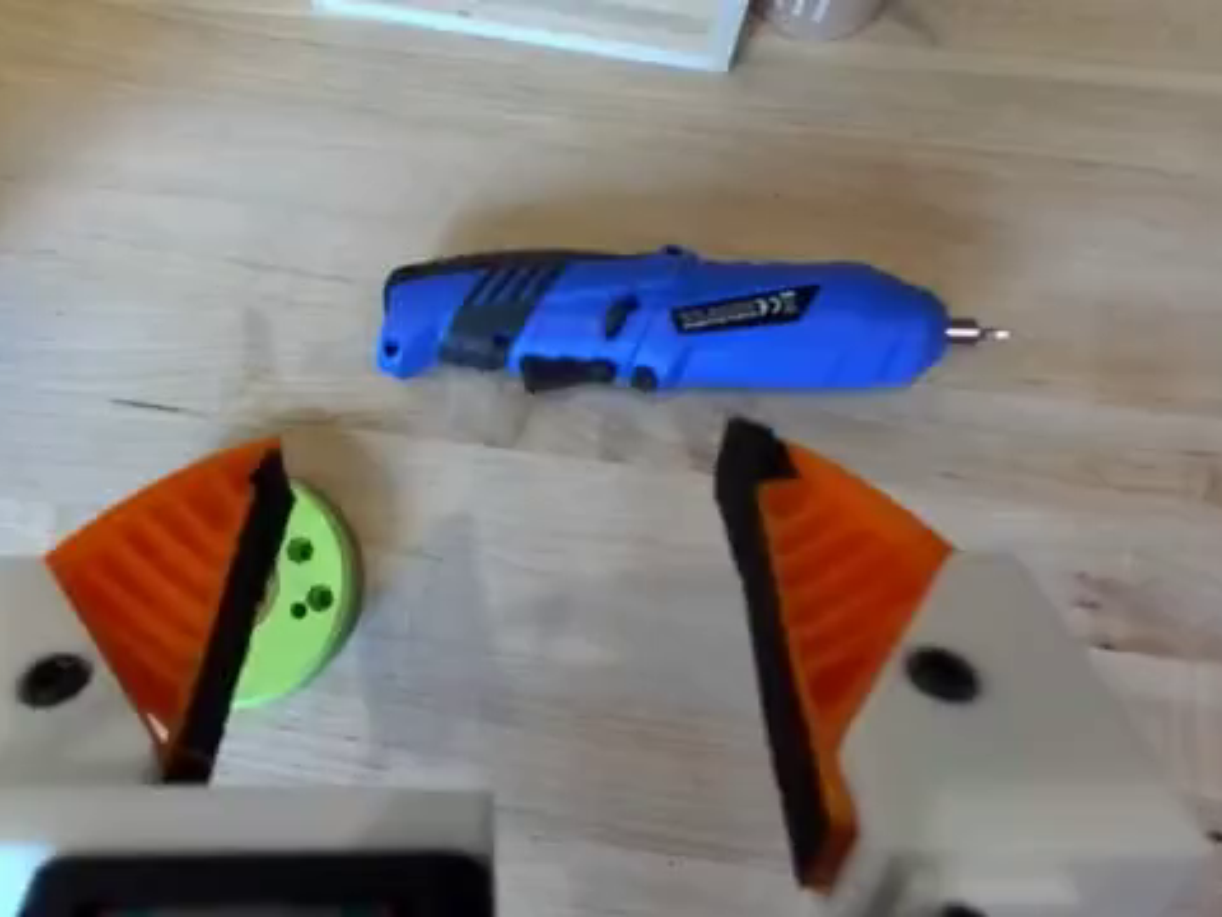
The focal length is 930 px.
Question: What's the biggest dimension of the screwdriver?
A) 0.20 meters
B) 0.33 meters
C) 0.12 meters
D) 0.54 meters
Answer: A

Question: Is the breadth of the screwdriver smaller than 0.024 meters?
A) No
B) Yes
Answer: A

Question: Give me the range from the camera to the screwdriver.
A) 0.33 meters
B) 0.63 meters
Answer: A

